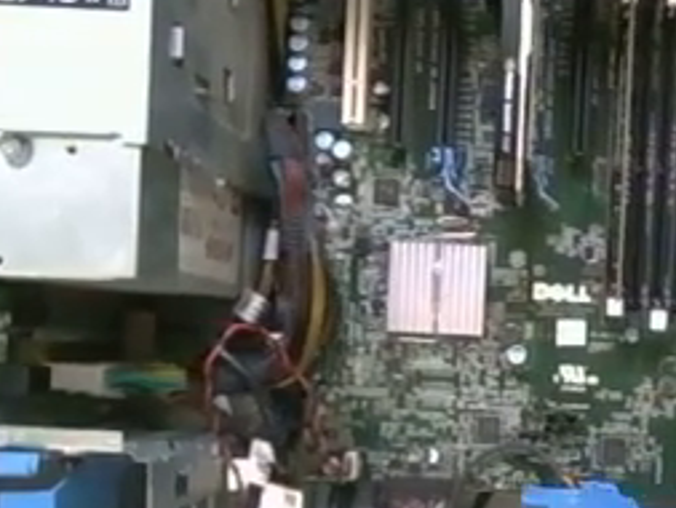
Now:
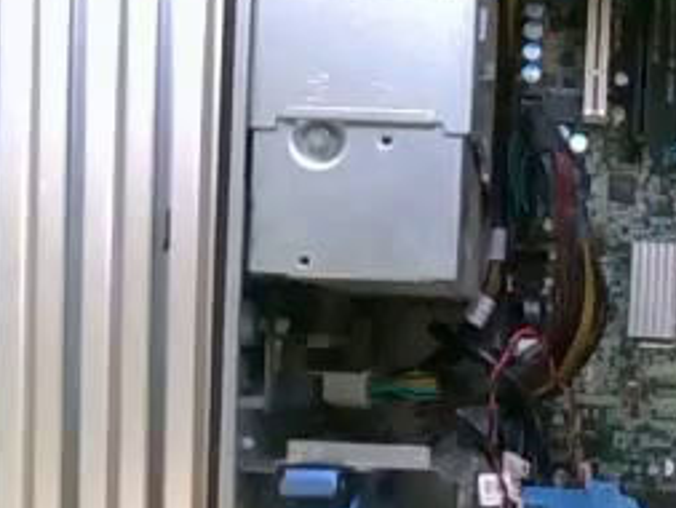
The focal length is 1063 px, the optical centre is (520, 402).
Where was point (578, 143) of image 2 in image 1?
[342, 148]
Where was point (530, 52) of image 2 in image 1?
[295, 63]
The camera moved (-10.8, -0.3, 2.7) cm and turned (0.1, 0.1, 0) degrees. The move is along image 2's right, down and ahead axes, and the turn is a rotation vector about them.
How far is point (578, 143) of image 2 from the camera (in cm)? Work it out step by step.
Same point in image 1: (342, 148)
Lens distortion: small
Without the rotation = (342, 148) rotated by (-0.1, -0.1, 0) degrees = (340, 150)
Parallax in x = 340 - 578 = -238 px
Pixels from centre = 340 - 520 = -180 px
Depth = (focal length × move right - pixels from centre × move ahead) / parallax = (1063 × (-10.8) - (-180) × 2.7) / (-238) = (-11480.4 - (-486)) / (-238) = -10994.4 / (-238) = 46.2 cm
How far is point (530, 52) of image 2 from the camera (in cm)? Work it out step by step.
Same point in image 1: (295, 63)
Lens distortion: small
Without the rotation = (295, 63) rotated by (-0.1, -0.1, 0) degrees = (293, 65)
Parallax in x = 293 - 530 = -237 px
Pixels from centre = 293 - 520 = -227 px
Depth = (focal length × move right - pixels from centre × move ahead) / parallax = (1063 × (-10.8) - (-227) × 2.7) / (-237) = (-11480.4 - (-612.9)) / (-237) = -10867.5 / (-237) = 45.9 cm
